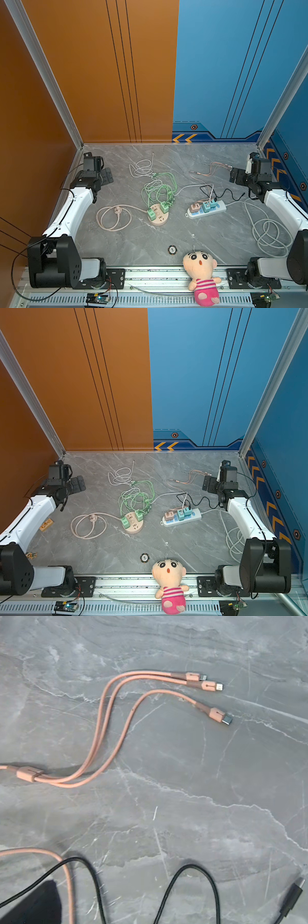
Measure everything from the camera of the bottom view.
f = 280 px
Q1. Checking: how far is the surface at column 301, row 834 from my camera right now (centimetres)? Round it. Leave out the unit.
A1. 23

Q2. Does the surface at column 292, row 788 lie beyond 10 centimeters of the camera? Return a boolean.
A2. True

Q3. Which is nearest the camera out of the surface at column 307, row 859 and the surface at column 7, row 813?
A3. surface at column 307, row 859

